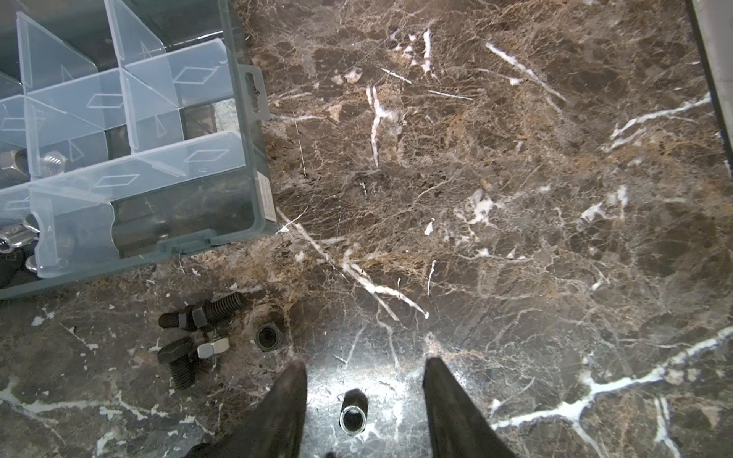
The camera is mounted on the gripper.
Say which is nearer to the lens: the counter @ (515, 197) or the box @ (253, 158).

the box

Quick one: depth of the spot at (100, 255)?

219 mm

camera to the spot at (489, 277) distance pls

214 mm

